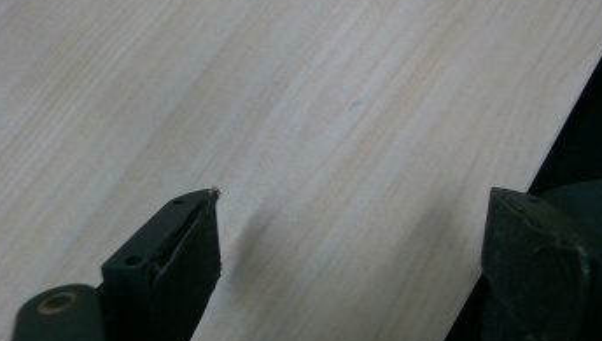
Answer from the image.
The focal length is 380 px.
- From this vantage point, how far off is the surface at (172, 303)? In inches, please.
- approximately 2.8 in
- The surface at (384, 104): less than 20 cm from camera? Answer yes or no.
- yes
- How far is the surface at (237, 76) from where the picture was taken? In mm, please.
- approximately 131 mm
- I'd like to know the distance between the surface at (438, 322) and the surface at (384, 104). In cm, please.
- approximately 6.8 cm
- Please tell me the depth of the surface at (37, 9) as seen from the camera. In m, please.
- approximately 0.148 m
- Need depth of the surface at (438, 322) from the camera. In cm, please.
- approximately 10.3 cm
